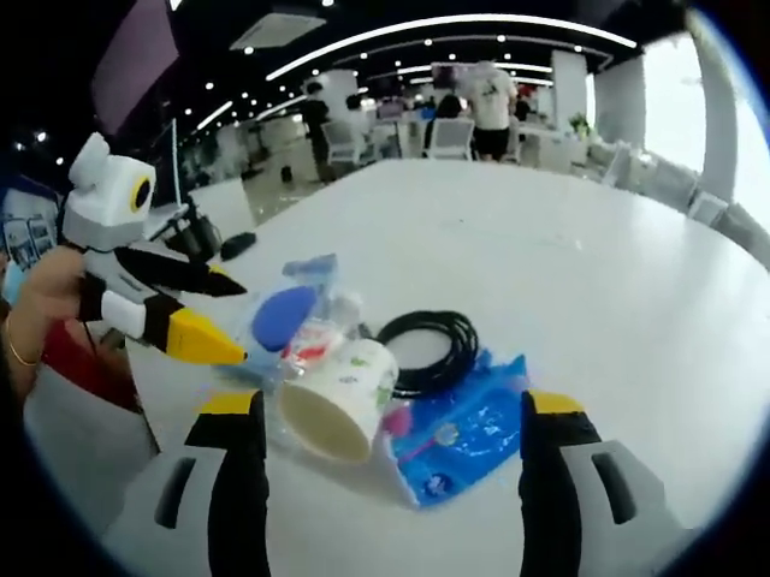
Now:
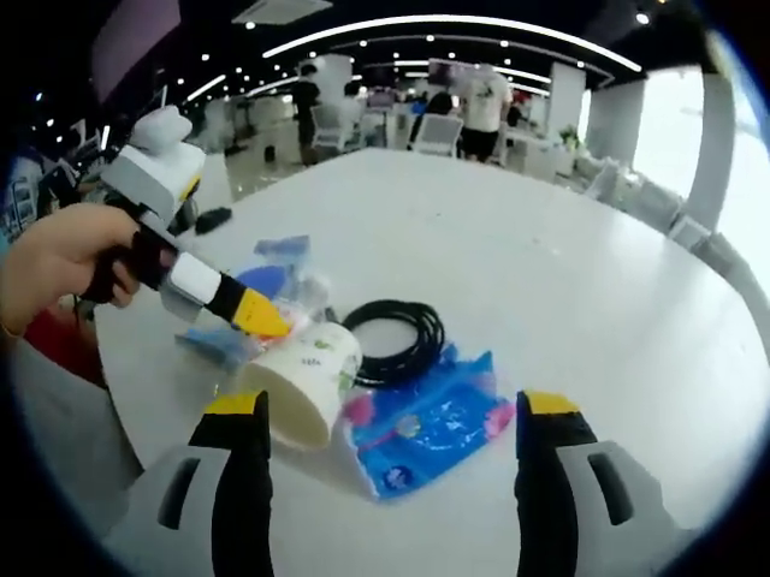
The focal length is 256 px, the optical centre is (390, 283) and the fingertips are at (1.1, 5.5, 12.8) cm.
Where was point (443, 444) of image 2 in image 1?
[481, 449]
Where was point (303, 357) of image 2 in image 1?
[340, 376]
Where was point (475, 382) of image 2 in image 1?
[510, 386]
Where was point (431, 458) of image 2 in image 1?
[470, 464]
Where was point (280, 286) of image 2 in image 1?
[312, 306]
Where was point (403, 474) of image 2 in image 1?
[443, 481]
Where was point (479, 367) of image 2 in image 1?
[513, 370]
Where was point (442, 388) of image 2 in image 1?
[478, 395]
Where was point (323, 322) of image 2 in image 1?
[358, 339]
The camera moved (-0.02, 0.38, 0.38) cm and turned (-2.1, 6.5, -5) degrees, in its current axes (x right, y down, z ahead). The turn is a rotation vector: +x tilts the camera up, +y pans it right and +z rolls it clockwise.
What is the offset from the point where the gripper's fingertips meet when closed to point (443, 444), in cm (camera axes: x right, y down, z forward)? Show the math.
Same point in image 1: (481, 449)
Lens distortion: too large to triangulate
Depth ≈ 15.9 cm
Right of the camera ≈ 3.9 cm
Down from the camera ≈ 11.9 cm
From the fingertips = (right, down, depth) - fingertips = (3.9, 11.9, 15.9) - (1.1, 5.5, 12.8) = (2.8, 6.4, 3.1) cm
Between the fingers? no
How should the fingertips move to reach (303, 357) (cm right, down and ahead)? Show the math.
Same point in image 1: (340, 376)
Lens distortion: small
Corrected for the turn = (340, 376) rotated by (2.1, -6.5, 5) degrees = (302, 362)
Shift in y = 362 - 357 = 5 px, too small to triangulate
Depth ≈ 13.8 cm
Right of the camera ≈ -5.0 cm
Down from the camera ≈ 4.3 cm
From the fingertips = (right, down, depth) - fingertips = (-5.0, 4.3, 13.8) - (1.1, 5.5, 12.8) = (-6.1, -1.2, 1.0) cm
Between the fingers? no
